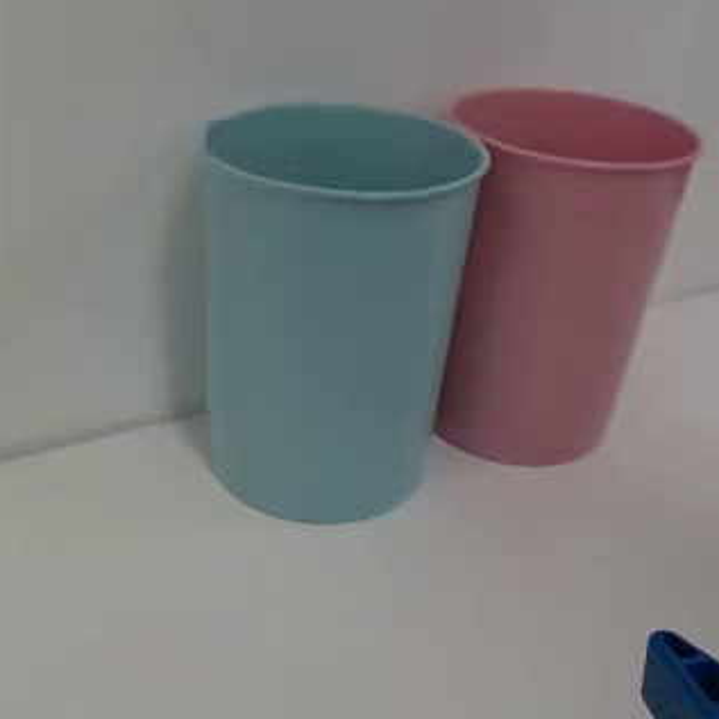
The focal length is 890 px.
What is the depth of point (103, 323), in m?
0.557
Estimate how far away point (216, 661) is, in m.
0.441
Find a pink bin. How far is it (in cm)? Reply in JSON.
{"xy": [570, 225], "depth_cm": 50.2}
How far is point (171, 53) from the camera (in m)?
0.500
